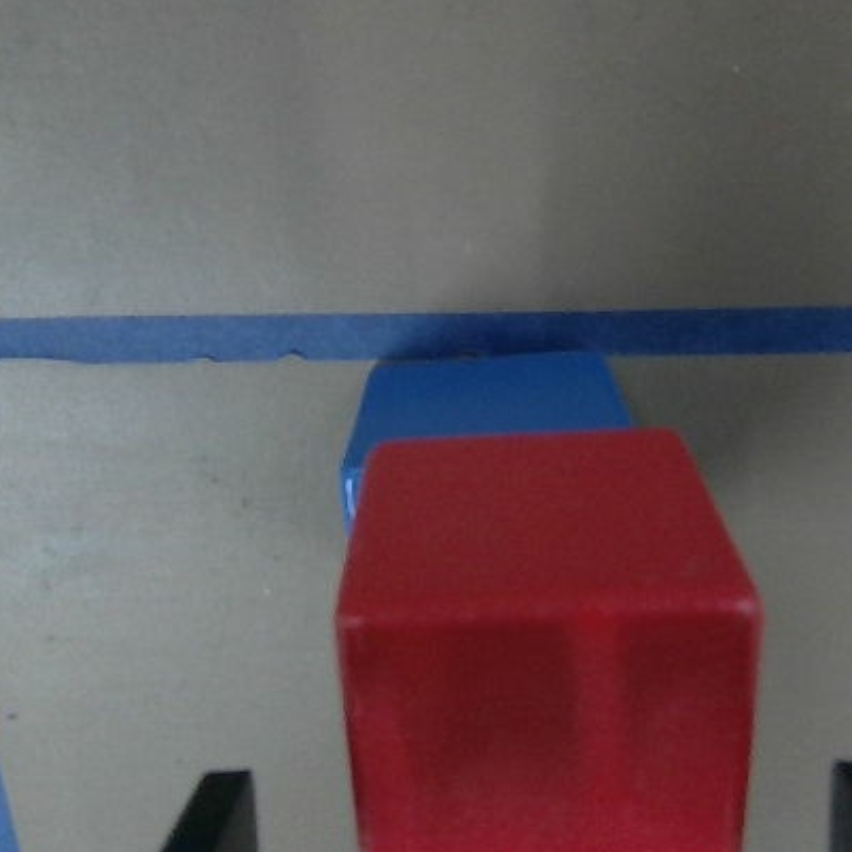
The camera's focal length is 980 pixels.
### What's the forward offset of the blue block seen at x=552, y=393 from the fingertips along the tool axis? Answer in a sentence.
Measured along the approach axis, the fingertips are short of the blue block seen at x=552, y=393 by 0.027m.

### If the jaws kept going straight ahead, would they pass within 0.034m of the blue block seen at x=552, y=393?
no

### Is the red block seen at x=552, y=611 less than 0.092m from the gripper's fingertips?
yes

